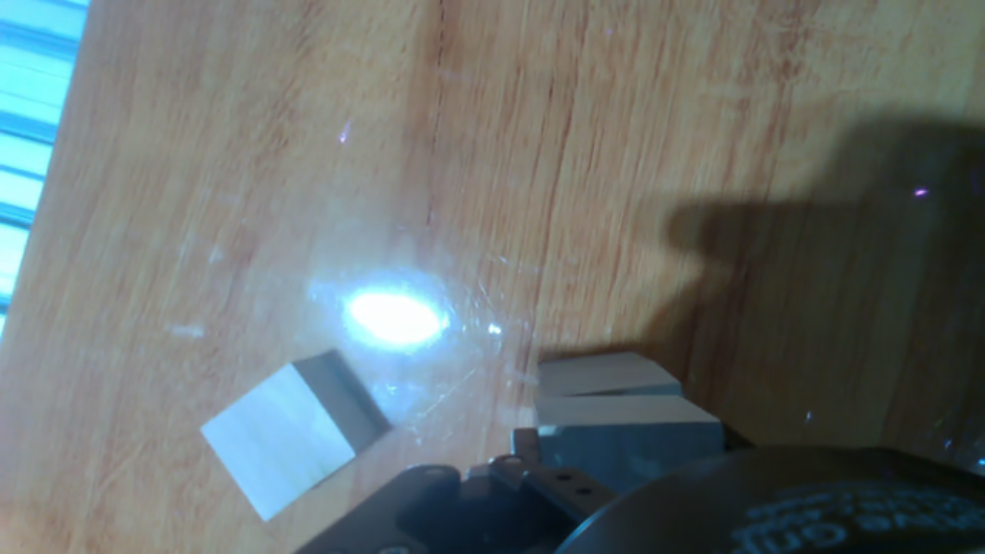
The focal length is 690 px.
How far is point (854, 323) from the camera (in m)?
0.348
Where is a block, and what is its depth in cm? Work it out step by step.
Location: (610, 374)
Endpoints: (539, 375), (668, 373)
Apparent span = √((668 - 539)² + (375 - 373)²) = 129 px
Physical span ≈ 5.5 cm
Depth = focal length · physical span / apparent span = 690 · 5.5 / 129 = 29.4 cm
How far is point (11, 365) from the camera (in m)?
0.355
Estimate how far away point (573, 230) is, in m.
0.351
